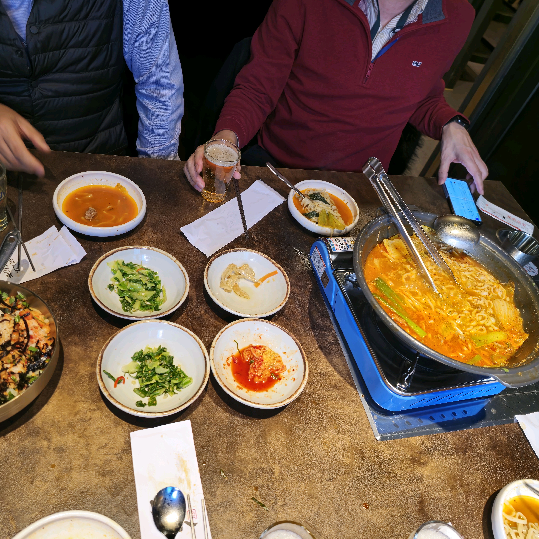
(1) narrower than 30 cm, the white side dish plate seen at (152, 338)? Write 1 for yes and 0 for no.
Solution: 1
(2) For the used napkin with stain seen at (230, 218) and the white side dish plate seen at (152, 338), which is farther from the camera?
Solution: used napkin with stain
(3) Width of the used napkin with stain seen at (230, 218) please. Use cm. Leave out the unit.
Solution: 5.7
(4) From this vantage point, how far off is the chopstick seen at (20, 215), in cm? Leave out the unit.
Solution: 76.2
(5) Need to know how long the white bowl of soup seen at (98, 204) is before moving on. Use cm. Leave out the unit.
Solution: 14.3
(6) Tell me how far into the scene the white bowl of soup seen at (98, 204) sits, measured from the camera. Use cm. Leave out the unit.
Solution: 80.5
